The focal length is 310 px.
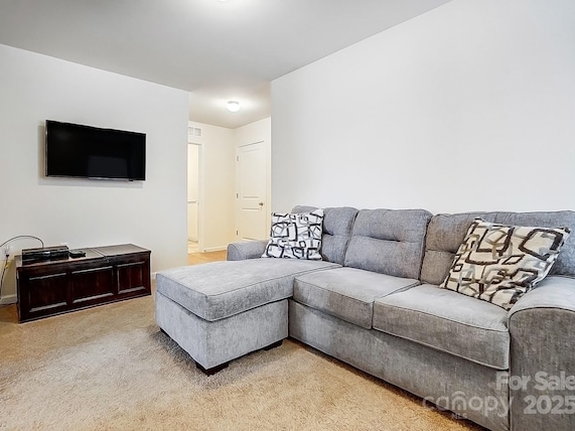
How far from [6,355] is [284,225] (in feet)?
6.96

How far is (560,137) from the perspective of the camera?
6.24 ft

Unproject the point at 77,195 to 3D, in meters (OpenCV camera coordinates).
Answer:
(-2.24, -0.21, 3.28)

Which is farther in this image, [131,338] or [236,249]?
[236,249]

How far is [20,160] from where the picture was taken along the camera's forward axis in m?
2.92

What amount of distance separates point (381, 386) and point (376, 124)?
206cm

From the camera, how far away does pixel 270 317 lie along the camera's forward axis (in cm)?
203

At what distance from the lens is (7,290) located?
115 inches

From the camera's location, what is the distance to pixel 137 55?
3064 mm

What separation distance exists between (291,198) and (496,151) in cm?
203

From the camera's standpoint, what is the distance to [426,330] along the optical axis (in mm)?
1468

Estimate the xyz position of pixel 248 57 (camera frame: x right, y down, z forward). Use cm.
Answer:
(-40, -158, 315)

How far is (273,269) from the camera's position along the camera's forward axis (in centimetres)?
222

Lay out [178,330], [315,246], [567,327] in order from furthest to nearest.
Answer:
[315,246]
[178,330]
[567,327]

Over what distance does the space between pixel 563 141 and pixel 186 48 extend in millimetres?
2992

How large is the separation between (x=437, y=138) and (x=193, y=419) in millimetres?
2382

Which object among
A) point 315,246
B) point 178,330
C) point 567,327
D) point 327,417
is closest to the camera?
point 567,327

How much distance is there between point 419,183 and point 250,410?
1.99 meters

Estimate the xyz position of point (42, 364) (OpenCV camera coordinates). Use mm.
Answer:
(-1488, 903, 1867)

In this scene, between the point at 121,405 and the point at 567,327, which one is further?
the point at 121,405

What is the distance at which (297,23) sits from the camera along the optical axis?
255 centimetres

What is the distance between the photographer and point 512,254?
5.29 ft

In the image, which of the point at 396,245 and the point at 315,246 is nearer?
the point at 396,245
